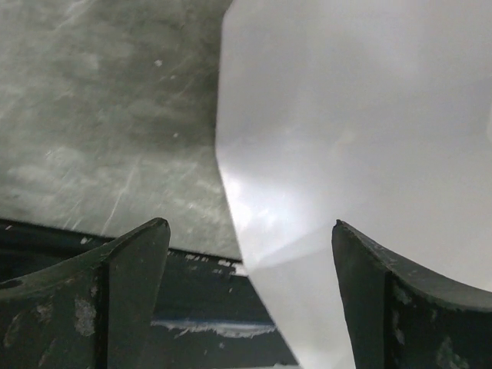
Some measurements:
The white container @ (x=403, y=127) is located 21.1 centimeters from the end effector's fingertips.
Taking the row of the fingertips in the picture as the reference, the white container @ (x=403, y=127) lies above it.
